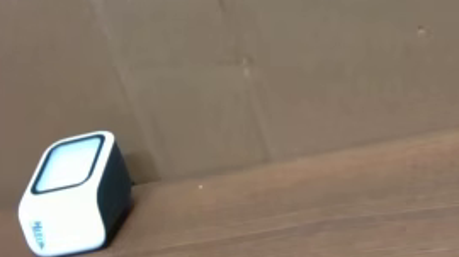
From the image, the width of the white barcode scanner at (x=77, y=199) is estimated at 120 mm.
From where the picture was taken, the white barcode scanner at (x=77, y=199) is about 549 mm away.
